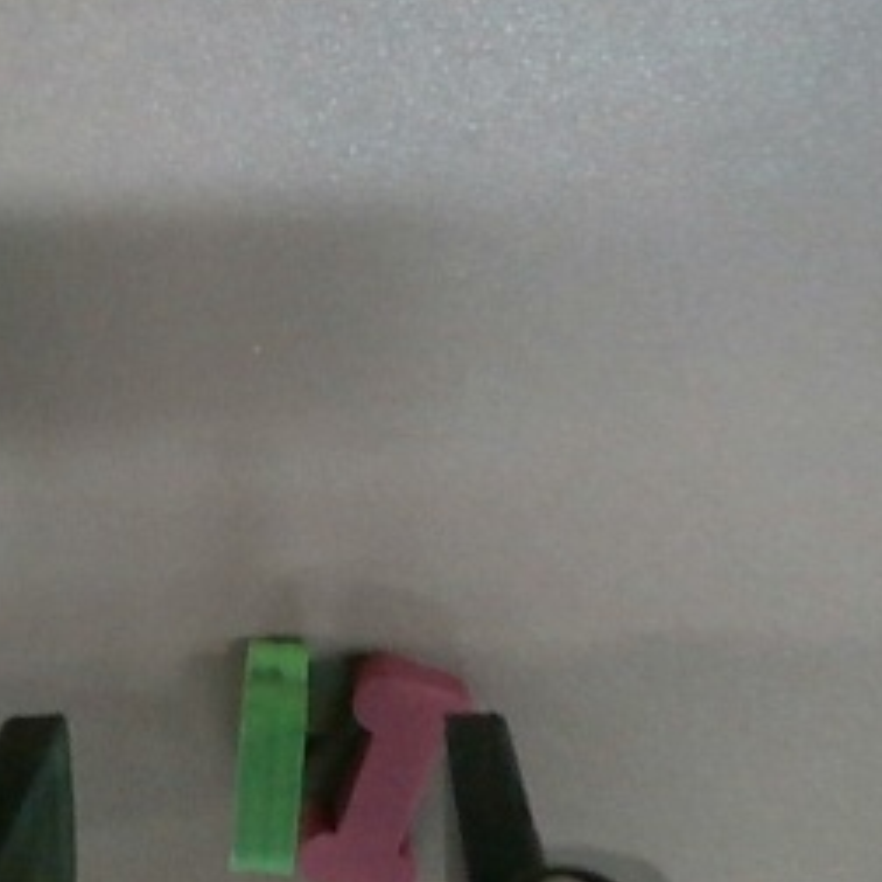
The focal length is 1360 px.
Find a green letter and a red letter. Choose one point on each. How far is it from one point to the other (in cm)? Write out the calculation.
Green letter: pixel (274, 761), depth ≈ 16.9 cm
Red letter: pixel (379, 778), depth ≈ 18.0 cm
Gap across the image ≈ 1.5 cm
Depth gap = 18.0 − 16.9 = 1.1 cm
Straight-line distance = √(gap across the image² + depth gap²) = √(1.5² + 1.1²) = 1.9 cm
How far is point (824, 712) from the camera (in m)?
0.190
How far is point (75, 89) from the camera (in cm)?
17.6
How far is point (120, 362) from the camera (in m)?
0.180
